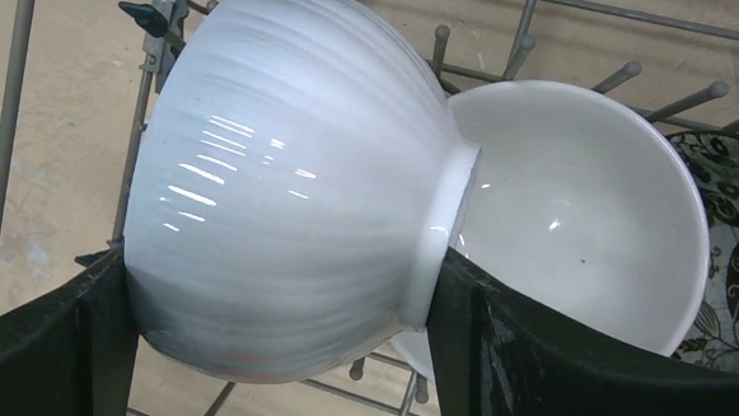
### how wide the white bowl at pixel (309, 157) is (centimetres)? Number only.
7.0

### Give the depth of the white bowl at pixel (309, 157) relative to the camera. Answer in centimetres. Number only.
11.5

